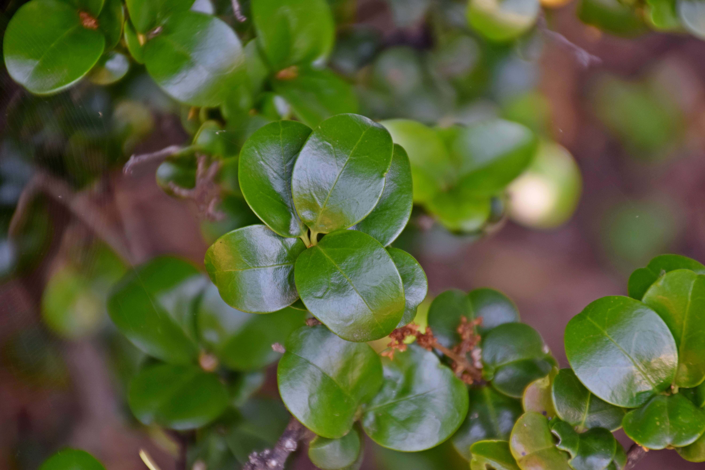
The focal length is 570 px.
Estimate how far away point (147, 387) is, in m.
0.172
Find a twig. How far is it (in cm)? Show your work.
Pixel: (151, 157)
Edges: (122, 167), (182, 147)
Apparent size = √((182 − 122)² + (167 − 147)²) = 63 px
Actual size ≈ 1.9 cm
Depth = focal length × actual size ÷ apparent size = 570 × 1.9 ÷ 63 = 17.2 cm
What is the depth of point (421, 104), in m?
0.231
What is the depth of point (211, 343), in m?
0.178
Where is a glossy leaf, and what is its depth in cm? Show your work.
Pixel: (340, 172)
Edges: (312, 231), (367, 118)
Apparent size = √((367 − 312)² + (231 − 118)²) = 126 px
Actual size ≈ 2.7 cm
Depth = focal length × actual size ÷ apparent size = 570 × 2.7 ÷ 126 = 12.2 cm
